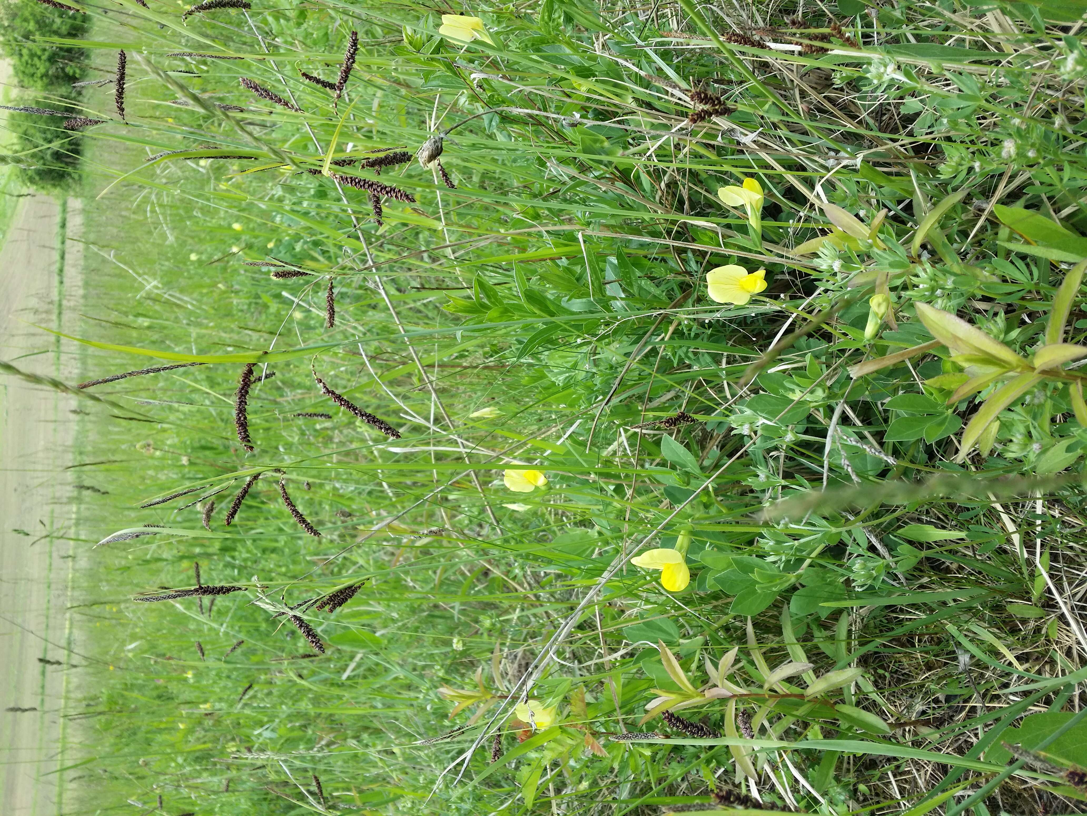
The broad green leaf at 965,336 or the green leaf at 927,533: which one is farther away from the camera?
green leaf

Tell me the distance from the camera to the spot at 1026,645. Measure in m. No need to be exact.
0.39

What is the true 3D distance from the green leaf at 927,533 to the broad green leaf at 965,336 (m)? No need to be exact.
0.13

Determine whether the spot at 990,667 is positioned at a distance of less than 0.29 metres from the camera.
no

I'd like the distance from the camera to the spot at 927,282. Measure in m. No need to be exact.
0.32

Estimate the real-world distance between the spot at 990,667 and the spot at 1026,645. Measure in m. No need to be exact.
0.02

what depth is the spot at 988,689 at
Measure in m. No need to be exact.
0.41

